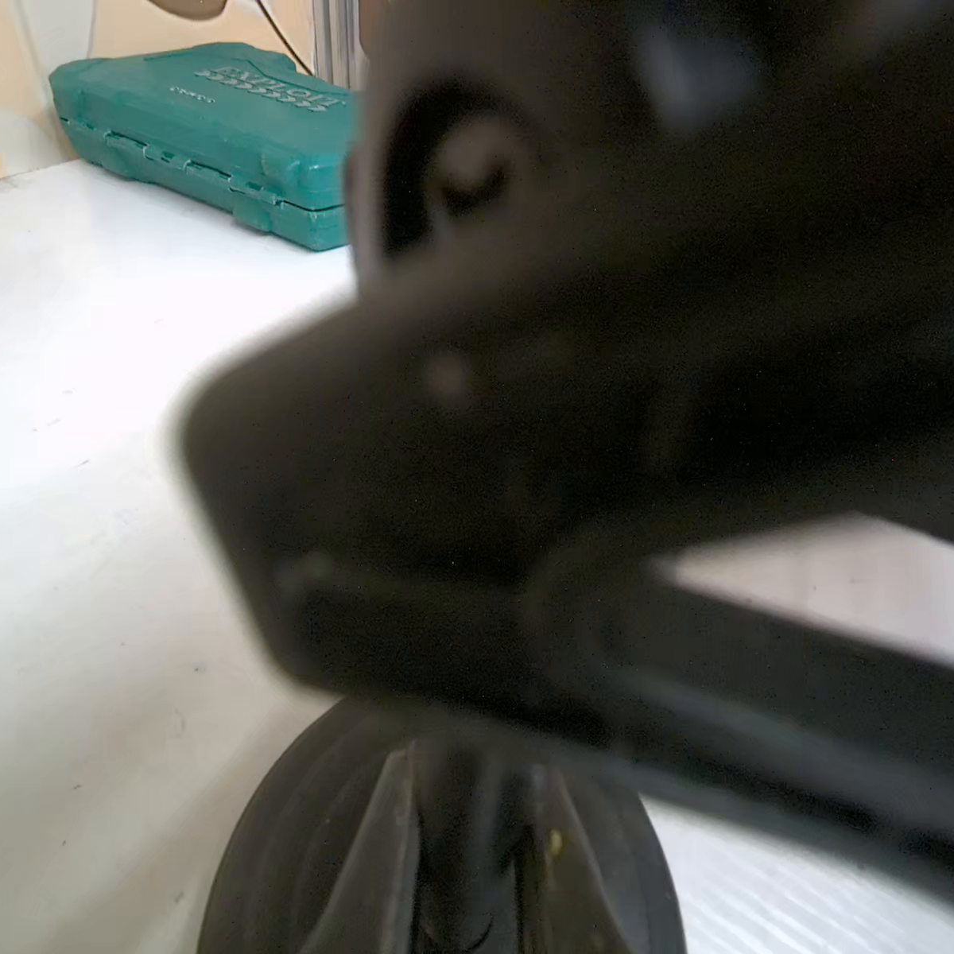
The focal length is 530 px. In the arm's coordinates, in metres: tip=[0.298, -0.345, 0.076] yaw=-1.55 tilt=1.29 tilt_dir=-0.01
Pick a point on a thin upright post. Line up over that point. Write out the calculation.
Thin upright post: pixel (456, 824)
Where the gripper would land: (444, 873)
Error right in the image: about -0.004 m
Error up in the image: about -0.013 m, after correcting for the viewing angle (in raw pixels, the point is above the landing spot)
Image right, in the arm's axes = (cos(yaw), sin(yaw)) = (cos(-1.55), sin(-1.55)) = (0.021, -1.000)
Image up, in the arm's axes = (-sin(yaw), cos(yaw)) = (1.000, 0.021)
Move = error right * image right + error up * image up = -0.004 * (0.021, -1.000) + (-0.013) * (1.000, 0.021) = (-0.013, 0.004) m
New position = tip + move = (0.298, -0.345) + (-0.013, 0.004) = (0.285, -0.341) m
Distance to move = sqrt((-0.013)^2 + 0.004^2) = 0.014 m
Lined up before moving (within 0.02 m)? 0.014 < 0.02, so yes
